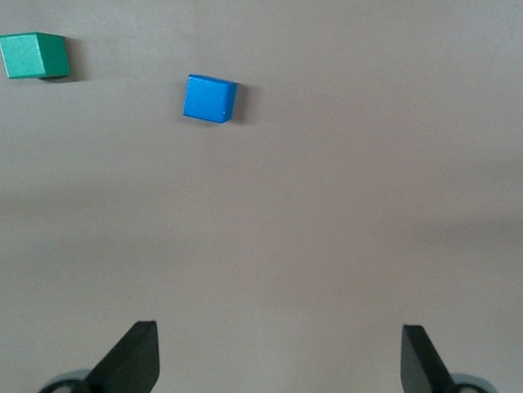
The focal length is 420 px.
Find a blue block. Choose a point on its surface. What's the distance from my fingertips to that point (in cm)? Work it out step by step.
Where the fingertips would meet: at (284, 334), depth ≈ 16.4 cm
Blue block: at (209, 96), depth ≈ 49.3 cm
Forward = object depth − fingertip depth = 49.3 − 16.4 = 32.9 cm
Right of the fingertips ≈ -11.0 cm
Down from the fingertips ≈ -16.3 cm
Straight-line distance = √(forward² + right² + down²) = √(32.9² + (-11.0)² + (-16.3)²) = 38.3 cm
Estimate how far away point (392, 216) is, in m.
0.567
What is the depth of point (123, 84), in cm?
54.0
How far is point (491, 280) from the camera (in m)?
0.584
